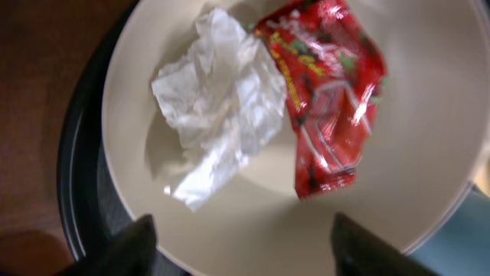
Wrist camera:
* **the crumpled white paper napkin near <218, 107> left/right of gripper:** Left.
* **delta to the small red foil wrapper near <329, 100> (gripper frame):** 4.7 cm to the right, 3.1 cm up, 6.2 cm forward.
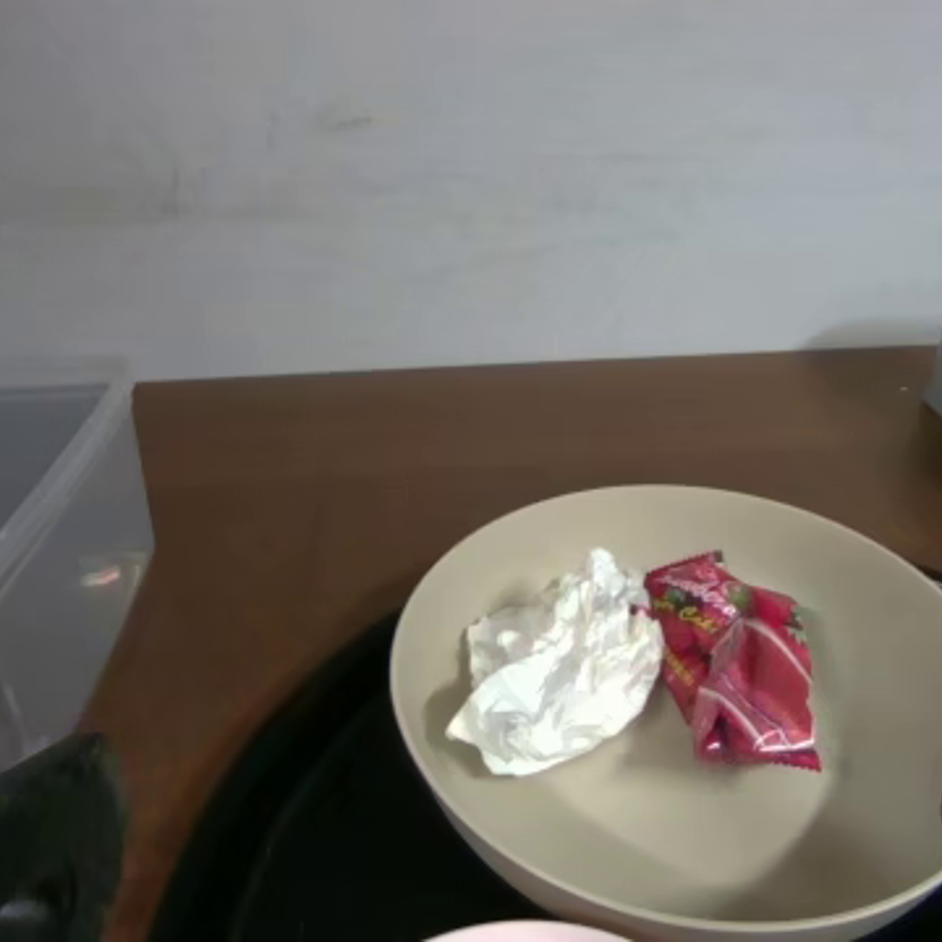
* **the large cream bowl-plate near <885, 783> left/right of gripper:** Right.
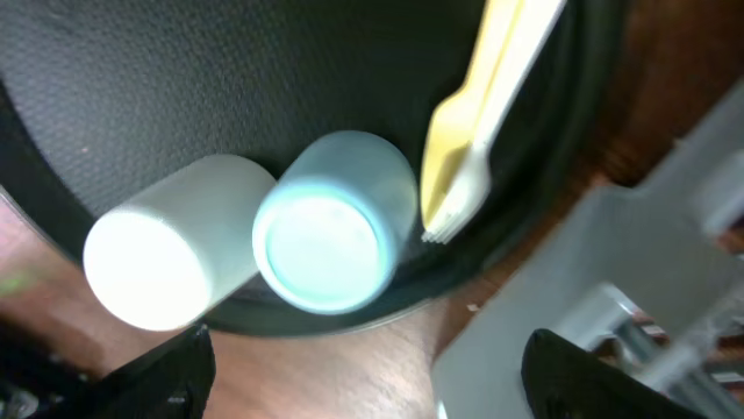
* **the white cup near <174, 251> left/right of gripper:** Left.
